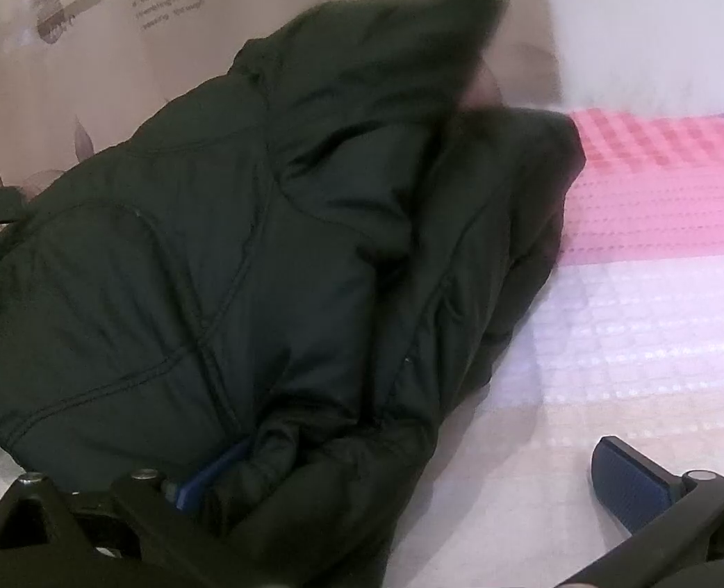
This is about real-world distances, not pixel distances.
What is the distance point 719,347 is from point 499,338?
10.0 centimetres

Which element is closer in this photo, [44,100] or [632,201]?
[632,201]

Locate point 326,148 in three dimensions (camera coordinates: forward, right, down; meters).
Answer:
(0.204, -0.015, -0.059)

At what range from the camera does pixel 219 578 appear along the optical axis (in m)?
0.061

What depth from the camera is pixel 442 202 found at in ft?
0.670

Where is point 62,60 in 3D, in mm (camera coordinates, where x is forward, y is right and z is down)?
(676, -496, -379)

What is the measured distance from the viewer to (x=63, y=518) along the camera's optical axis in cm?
7.0

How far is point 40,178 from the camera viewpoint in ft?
2.632

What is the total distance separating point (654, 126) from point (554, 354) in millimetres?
338

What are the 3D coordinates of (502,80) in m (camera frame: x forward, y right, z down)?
(0.527, 0.149, -0.239)

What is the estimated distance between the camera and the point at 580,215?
0.306 m

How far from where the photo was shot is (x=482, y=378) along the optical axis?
208 mm

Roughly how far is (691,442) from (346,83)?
0.650ft

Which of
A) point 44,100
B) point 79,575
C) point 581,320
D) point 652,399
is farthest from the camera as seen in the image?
point 44,100

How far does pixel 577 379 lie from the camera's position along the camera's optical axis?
0.640 ft

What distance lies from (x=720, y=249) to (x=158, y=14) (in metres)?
0.648

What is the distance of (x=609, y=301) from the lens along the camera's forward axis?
23.0 cm

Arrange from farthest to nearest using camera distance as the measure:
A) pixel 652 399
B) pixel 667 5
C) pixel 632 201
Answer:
pixel 667 5 > pixel 632 201 > pixel 652 399

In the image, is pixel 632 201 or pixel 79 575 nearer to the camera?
pixel 79 575

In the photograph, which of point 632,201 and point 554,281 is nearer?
point 554,281

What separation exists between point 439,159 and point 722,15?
458 millimetres

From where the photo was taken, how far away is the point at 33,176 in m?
0.794

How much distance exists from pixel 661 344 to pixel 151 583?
211mm
